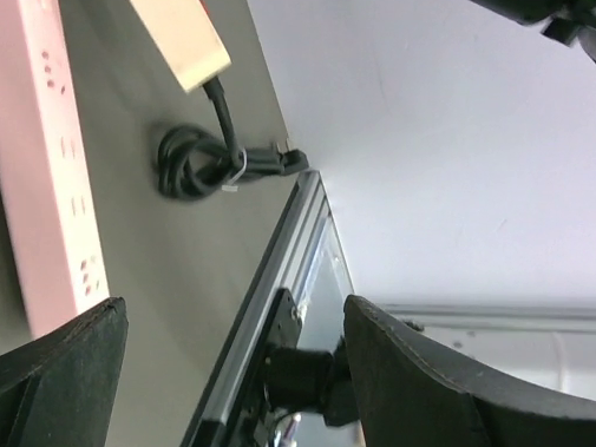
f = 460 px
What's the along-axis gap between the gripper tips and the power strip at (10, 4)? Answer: The power strip at (10, 4): 12.1 centimeters.
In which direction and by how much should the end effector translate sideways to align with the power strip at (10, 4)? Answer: 9.5 centimeters left, roughly.
